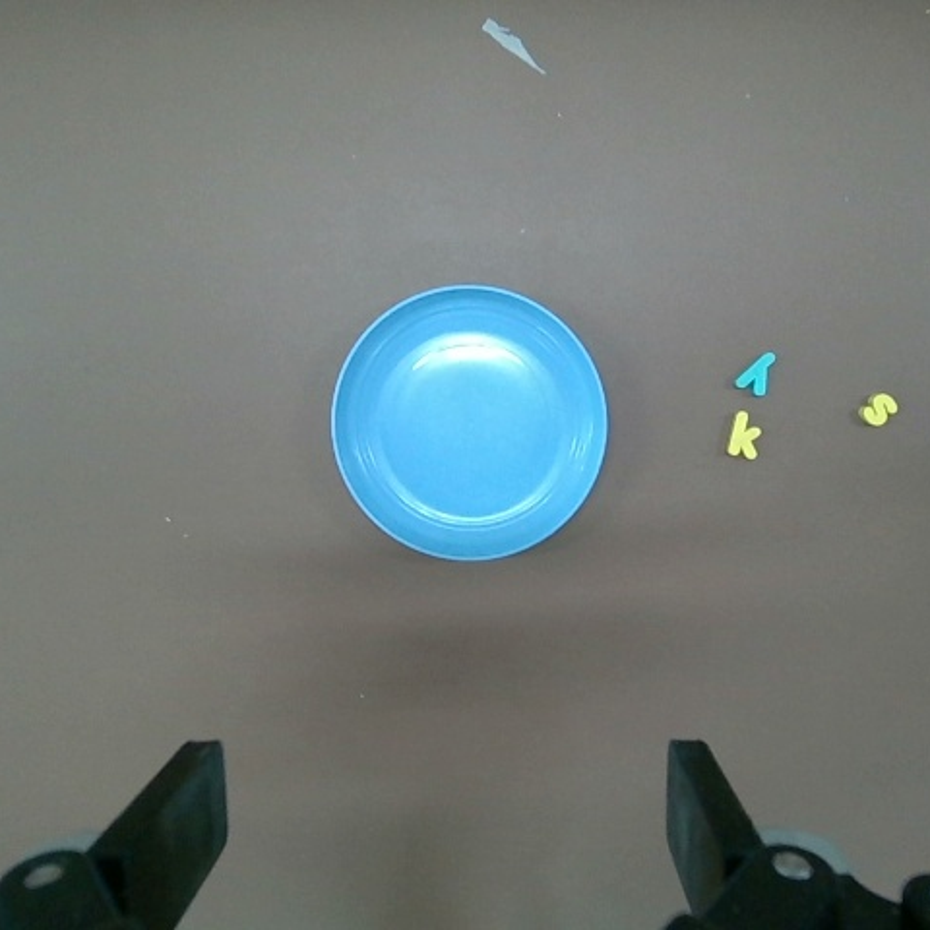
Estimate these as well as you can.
The estimated depth of the blue plate at (471, 402) from the camera is 554 mm.
Measured across, the blue plate at (471, 402) comes to 197 mm.
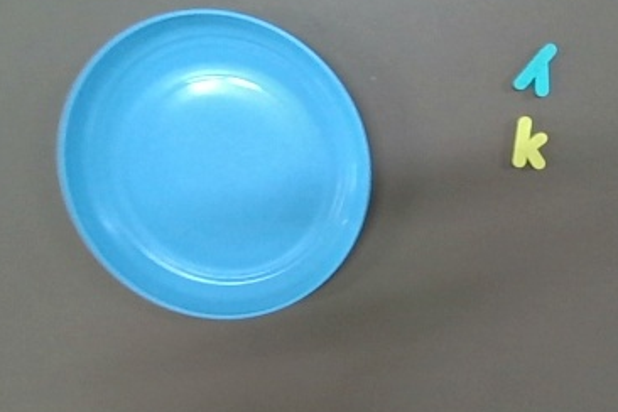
The estimated depth of the blue plate from the camera is 432 mm.
